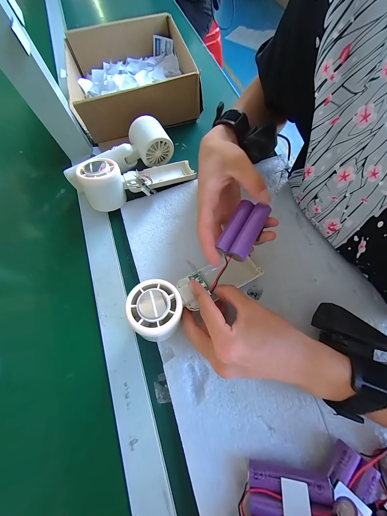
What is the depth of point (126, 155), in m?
0.285
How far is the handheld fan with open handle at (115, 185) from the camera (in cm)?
30.4
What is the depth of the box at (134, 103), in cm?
37.4
